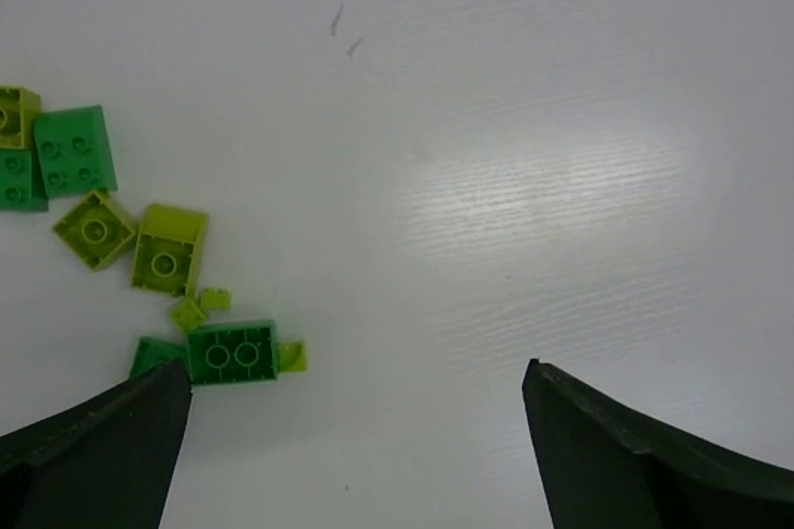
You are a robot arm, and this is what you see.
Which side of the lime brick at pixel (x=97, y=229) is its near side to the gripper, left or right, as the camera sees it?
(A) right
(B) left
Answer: (A)
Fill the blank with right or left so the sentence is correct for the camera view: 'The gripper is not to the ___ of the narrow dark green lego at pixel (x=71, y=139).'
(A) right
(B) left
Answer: (B)
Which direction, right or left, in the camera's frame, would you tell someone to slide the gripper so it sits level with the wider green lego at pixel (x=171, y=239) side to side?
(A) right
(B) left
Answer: (B)
